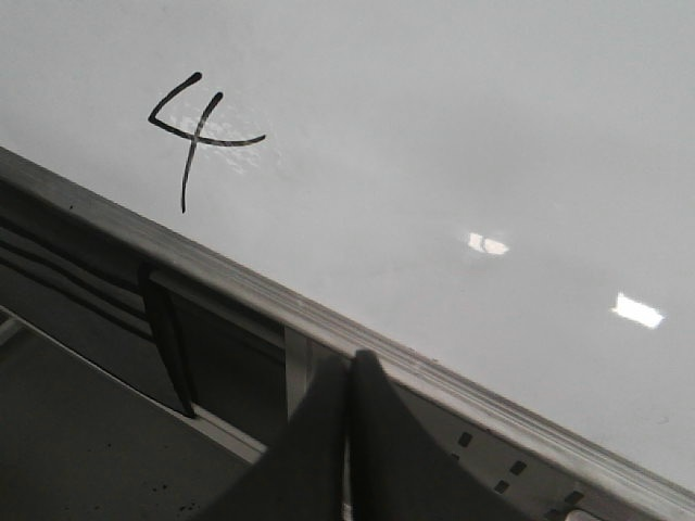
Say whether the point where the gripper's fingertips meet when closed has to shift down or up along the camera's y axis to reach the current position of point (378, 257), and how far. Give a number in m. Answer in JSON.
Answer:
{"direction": "up", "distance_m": 0.027}

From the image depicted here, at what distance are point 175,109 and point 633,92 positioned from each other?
0.807ft

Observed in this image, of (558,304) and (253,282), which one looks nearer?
(558,304)

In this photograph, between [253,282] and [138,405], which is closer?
[253,282]

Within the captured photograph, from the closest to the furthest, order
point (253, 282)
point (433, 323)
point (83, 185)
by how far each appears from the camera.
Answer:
1. point (433, 323)
2. point (253, 282)
3. point (83, 185)

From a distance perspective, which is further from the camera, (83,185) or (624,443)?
(83,185)

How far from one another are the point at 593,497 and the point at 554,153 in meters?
0.168

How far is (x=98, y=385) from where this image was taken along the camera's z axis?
1.176 meters

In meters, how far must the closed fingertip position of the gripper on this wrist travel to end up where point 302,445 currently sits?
0.040

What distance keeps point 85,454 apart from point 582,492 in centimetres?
108.1

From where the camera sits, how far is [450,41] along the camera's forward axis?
260 mm

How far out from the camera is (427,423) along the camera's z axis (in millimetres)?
293

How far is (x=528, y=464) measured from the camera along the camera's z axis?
267 millimetres

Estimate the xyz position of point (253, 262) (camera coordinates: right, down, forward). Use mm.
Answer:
(-58, 8, 311)

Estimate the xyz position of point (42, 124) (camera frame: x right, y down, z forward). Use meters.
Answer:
(-0.207, -0.084, 0.359)

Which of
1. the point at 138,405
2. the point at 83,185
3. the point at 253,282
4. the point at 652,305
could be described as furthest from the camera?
the point at 138,405

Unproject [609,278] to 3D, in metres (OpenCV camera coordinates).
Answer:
(0.118, 0.013, 0.246)

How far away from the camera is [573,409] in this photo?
258 mm

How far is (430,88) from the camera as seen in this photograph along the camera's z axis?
0.872 ft

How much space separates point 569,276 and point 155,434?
3.504 feet

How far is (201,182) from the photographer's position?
1.048 feet

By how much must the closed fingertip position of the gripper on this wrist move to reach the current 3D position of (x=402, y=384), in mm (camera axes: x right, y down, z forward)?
(26, 39, 162)

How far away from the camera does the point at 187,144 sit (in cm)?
32.1

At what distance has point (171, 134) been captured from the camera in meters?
0.324

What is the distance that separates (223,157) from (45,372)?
1.110m

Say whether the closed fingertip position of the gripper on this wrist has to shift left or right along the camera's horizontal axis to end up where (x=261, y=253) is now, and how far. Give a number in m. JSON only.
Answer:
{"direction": "left", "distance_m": 0.054}
